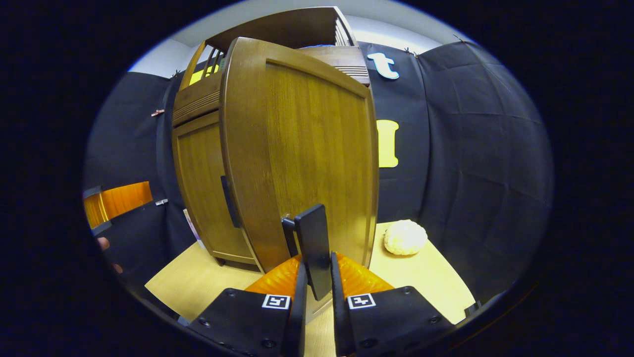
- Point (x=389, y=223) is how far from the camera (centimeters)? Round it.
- I'd estimate 75 cm.
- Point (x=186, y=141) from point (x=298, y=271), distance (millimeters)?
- The distance is about 449 mm.
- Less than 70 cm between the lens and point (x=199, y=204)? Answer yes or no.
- yes
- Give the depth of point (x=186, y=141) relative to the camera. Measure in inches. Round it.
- 12 in from the camera.
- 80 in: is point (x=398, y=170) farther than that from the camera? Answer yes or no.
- no
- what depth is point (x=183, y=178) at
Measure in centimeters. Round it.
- Roughly 34 cm from the viewpoint.
